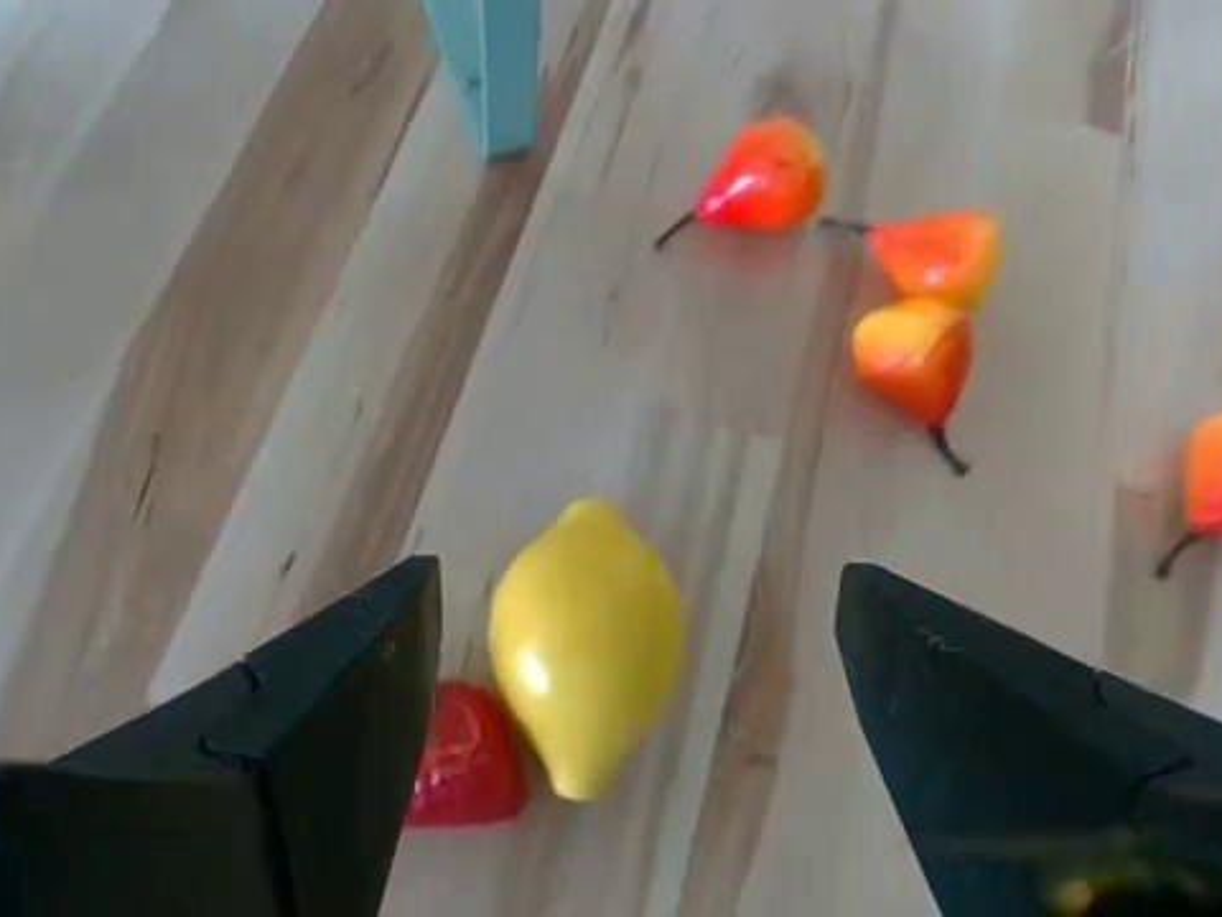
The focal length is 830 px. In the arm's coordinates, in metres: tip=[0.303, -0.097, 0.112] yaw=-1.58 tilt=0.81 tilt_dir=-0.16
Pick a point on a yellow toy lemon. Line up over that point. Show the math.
Yellow toy lemon: at (589, 602)
Spot straight below the gripper: (567, 690)
Offset right in the image ≈ 0.004 m
Offset up in the image ≈ 0.017 m
Image right, in the arm's axes = (cos(yaw), sin(yaw)) = (cos(-1.58), sin(-1.58)) = (-0.009, -1.000)
Image up, in the arm's axes = (-sin(yaw), cos(yaw)) = (1.000, -0.009)
Move = offset right × image right + offset up × image up = 0.004 × (-0.009, -1.000) + 0.017 × (1.000, -0.009) = (0.017, -0.004) m
New position = tip + move = (0.303, -0.097) + (0.017, -0.004) = (0.320, -0.101) m
Length of the move = √(0.017² + (-0.004)²) = 0.017 m
Already lined up (within 0.02 m)? 0.017 < 0.02, so yes
